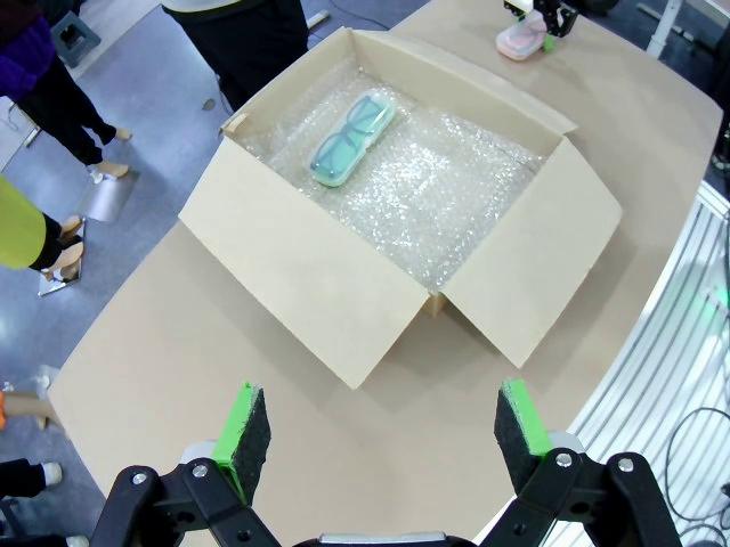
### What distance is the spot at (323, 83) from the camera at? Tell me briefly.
Looking through the camera, the spot at (323, 83) is about 0.584 m away.

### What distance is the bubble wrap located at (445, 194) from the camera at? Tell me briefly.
Looking through the camera, the bubble wrap located at (445, 194) is about 0.534 m away.

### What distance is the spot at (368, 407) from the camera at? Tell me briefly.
Looking through the camera, the spot at (368, 407) is about 0.468 m away.

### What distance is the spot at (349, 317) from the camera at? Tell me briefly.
Looking through the camera, the spot at (349, 317) is about 0.427 m away.

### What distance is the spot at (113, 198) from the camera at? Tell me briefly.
Looking through the camera, the spot at (113, 198) is about 1.795 m away.

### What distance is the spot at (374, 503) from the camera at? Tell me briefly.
Looking through the camera, the spot at (374, 503) is about 0.431 m away.

